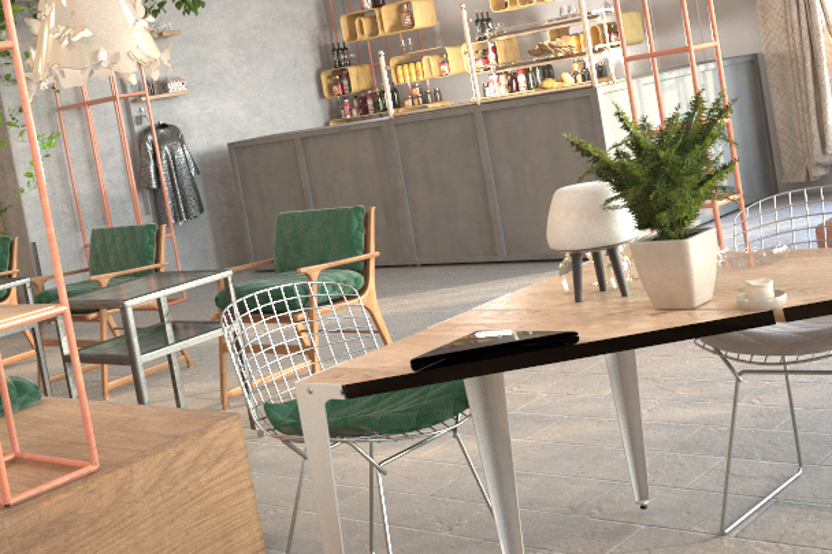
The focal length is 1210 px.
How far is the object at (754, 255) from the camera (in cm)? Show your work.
Endpoints: (718, 260), (789, 252)
Physical span ~ 19.6 cm
Span in the image = sqrt((789 - 718)**2 + (260 - 252)**2) = 71 px
Depth = focal length * physical span / span in the image = 1210 * 19.6 / 71 = 334.0 cm
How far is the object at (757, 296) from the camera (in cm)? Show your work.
Endpoints: (736, 296), (786, 296)
Physical span ~ 11.7 cm
Span in the image = 786 - 736 = 50 px
Depth = focal length * physical span / span in the image = 1210 * 11.7 / 50 = 283.1 cm
